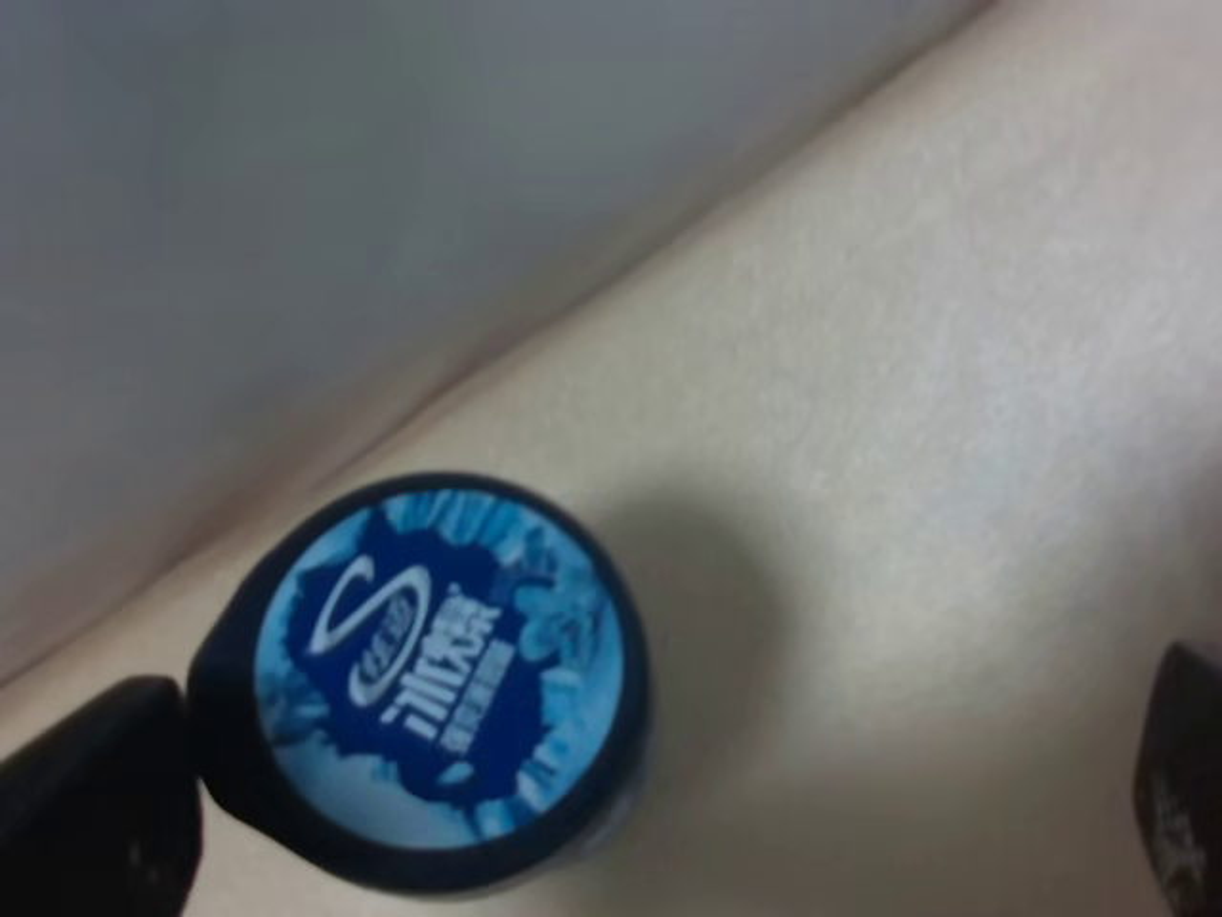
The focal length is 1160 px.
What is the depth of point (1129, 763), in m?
0.212
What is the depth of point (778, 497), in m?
0.231
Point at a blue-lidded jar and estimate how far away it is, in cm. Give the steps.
Location: (417, 688)
Endpoints: (321, 866), (551, 505)
Apparent span = sqrt((551 - 321)^2 + (866 - 505)^2) = 428 px
Physical span: about 4.7 cm
Distance = focal length * physical span / apparent span = 1160 * 4.7 / 428 = 12.7 cm
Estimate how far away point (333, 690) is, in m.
0.127
